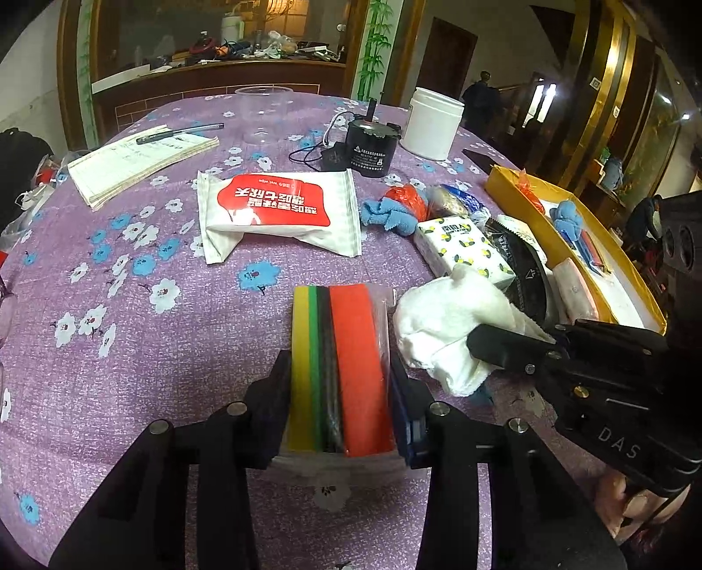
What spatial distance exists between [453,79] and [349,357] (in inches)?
212.79

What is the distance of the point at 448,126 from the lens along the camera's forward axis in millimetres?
326

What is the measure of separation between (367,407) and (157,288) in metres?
0.143

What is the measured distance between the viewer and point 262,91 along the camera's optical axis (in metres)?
0.266

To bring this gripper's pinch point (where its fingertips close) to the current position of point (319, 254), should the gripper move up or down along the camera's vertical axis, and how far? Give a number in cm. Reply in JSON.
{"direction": "up", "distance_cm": 5.7}

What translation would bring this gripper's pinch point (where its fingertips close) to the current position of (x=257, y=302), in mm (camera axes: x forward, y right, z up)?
(23, -46, 26)

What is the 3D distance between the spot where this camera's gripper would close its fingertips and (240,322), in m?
0.057

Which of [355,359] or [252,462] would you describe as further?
[355,359]

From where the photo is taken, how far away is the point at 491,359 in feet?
0.350

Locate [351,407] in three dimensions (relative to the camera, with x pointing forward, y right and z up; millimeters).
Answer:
(97, 6, -46)

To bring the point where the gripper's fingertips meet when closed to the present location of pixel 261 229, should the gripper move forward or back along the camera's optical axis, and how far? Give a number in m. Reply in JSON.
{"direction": "forward", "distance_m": 0.033}

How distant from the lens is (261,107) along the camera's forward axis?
274mm

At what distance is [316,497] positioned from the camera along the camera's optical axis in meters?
0.091

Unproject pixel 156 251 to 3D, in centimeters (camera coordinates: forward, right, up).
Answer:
(16.6, -13.2, 2.6)

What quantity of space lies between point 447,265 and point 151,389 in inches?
7.60

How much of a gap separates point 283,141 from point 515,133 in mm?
3564

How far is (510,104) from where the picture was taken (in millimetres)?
2275

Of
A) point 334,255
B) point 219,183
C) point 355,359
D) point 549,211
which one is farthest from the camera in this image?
point 549,211

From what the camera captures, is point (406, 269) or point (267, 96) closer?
point (406, 269)

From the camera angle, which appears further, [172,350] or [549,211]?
[549,211]

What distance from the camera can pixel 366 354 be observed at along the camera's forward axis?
0.110 metres

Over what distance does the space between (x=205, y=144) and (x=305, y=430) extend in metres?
0.343

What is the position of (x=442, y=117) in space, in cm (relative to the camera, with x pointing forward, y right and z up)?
(31.5, 15.4, 24.7)

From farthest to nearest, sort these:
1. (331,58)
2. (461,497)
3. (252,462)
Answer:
(331,58) > (252,462) > (461,497)

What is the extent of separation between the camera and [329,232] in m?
0.180

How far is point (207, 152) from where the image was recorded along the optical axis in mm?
282
